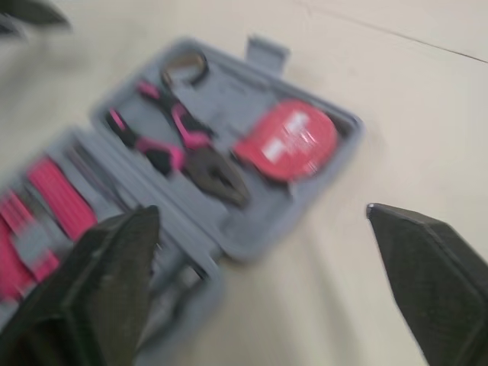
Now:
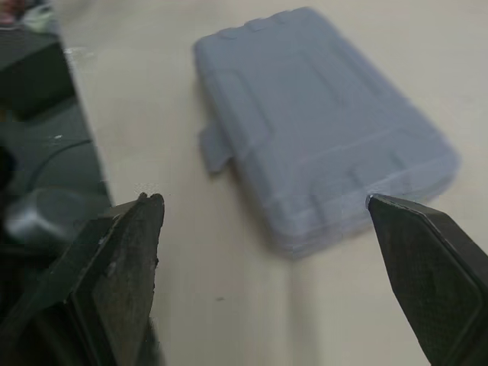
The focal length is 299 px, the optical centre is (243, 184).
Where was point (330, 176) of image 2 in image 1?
hidden
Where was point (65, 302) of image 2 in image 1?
on the gripper
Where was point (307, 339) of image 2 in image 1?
out of view
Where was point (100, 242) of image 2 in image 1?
on the gripper
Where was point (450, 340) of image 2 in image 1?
on the gripper
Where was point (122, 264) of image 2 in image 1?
on the gripper
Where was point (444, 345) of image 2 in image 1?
on the gripper
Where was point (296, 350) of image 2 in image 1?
out of view
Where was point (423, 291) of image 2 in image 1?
on the gripper
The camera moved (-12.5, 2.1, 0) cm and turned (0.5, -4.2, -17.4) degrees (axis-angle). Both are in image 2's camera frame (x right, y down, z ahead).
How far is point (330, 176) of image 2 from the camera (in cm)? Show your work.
In image 1: hidden, so can't triangulate
Depth ≈ 17.6 cm
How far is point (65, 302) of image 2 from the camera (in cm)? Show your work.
In image 1: it moves with the camera, so can't triangulate
Depth ≈ 5.1 cm
